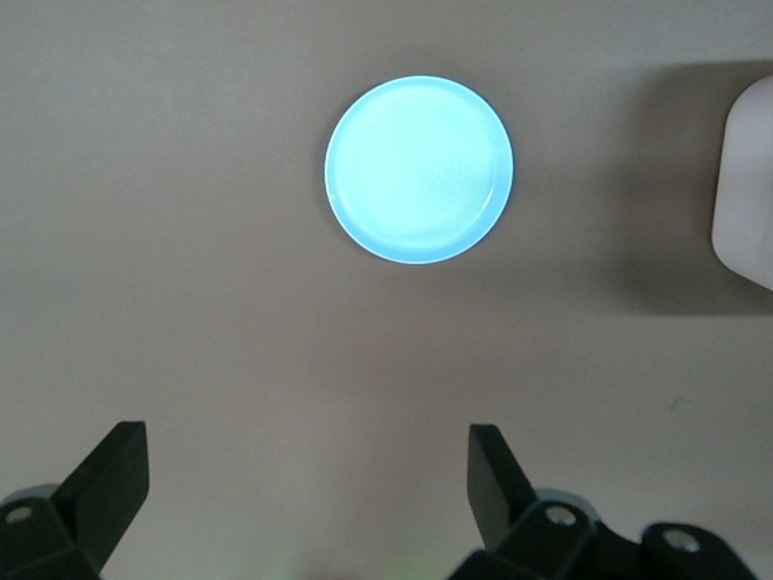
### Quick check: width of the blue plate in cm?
About 18.6 centimetres across.

